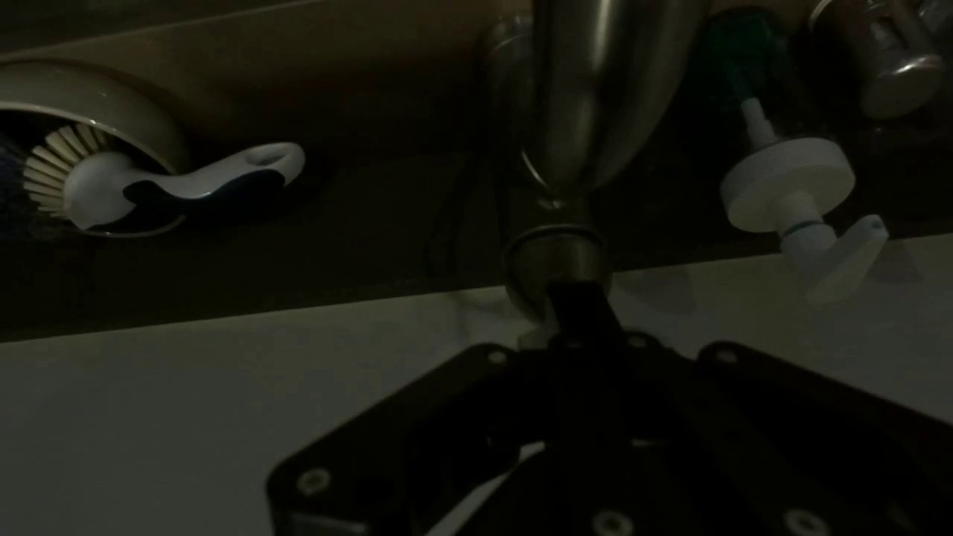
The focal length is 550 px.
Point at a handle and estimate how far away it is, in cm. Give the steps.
Position in the image: (240, 181)
Endpoints: (127, 199), (303, 166)
Apparent size = √((303 - 127)² + (199 - 166)²) = 179 px
Real size ≈ 11.2 cm
Distance = focal length × real size / apparent size = 550 × 11.2 / 179 = 34.4 cm
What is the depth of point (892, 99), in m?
0.291
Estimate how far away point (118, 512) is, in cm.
35.6
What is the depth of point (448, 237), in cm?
39.7
